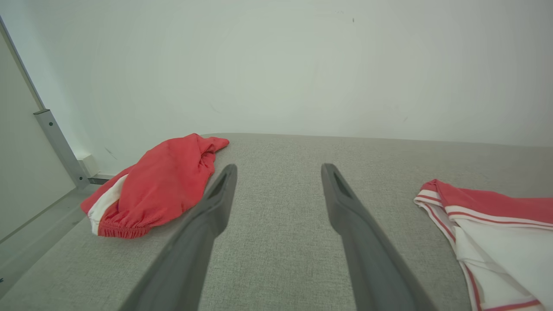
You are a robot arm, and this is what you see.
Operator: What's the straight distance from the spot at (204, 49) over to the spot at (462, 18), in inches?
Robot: roughly 25.2 inches
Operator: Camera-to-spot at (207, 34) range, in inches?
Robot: roughly 22.0 inches
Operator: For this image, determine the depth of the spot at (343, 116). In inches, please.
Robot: roughly 23.8 inches
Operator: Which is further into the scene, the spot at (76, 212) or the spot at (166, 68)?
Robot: the spot at (76, 212)
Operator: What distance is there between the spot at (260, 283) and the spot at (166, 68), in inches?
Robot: roughly 25.3 inches
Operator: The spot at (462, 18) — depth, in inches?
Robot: roughly 18.1 inches
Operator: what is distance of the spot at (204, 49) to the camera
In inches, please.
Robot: roughly 22.7 inches
